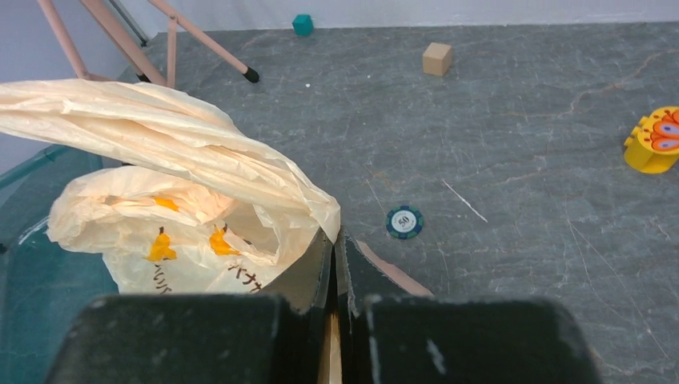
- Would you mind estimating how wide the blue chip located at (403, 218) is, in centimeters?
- That'd be about 3.9 centimeters.
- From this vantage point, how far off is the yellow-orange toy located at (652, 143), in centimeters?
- It's 32.4 centimeters away.
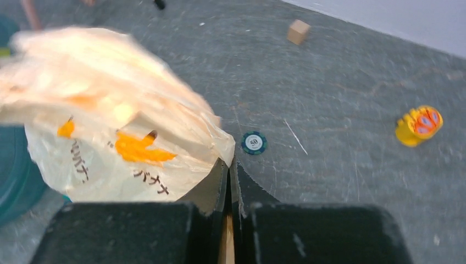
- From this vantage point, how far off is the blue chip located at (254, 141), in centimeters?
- It's 37.5 centimeters away.
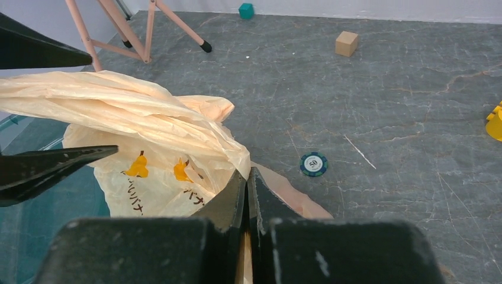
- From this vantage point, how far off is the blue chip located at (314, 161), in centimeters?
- It's 37.9 centimeters away.
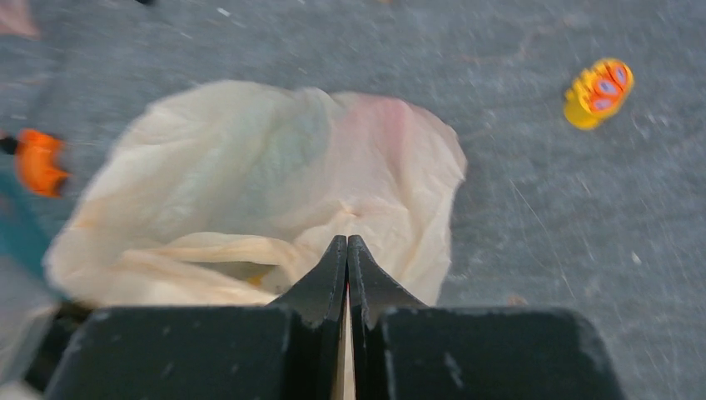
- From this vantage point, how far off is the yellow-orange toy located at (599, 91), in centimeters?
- It's 35.0 centimeters away.
